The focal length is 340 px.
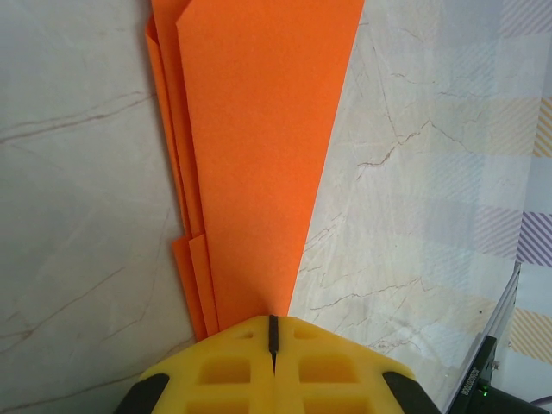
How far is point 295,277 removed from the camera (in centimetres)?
9.7

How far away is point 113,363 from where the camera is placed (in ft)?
0.211

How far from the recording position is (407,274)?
0.174m

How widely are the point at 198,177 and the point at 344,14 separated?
62 mm

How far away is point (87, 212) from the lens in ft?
0.186

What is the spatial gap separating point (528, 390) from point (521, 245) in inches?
10.62

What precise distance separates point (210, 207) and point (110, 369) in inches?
1.44

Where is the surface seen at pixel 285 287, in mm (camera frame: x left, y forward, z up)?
(-4, 95, -22)

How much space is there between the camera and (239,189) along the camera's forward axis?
0.077m

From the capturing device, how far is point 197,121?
6.6cm

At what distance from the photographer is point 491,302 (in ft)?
1.279

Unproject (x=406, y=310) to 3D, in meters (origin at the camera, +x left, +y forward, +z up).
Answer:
(-0.073, 0.182, -0.055)

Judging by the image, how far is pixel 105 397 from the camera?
6.4 centimetres

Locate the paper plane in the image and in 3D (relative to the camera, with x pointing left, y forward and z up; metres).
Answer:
(259, 147), at (0.003, 0.079, 0.014)

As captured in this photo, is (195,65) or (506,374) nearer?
(195,65)

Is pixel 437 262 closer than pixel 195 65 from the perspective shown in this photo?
No

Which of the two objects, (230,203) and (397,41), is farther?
(397,41)
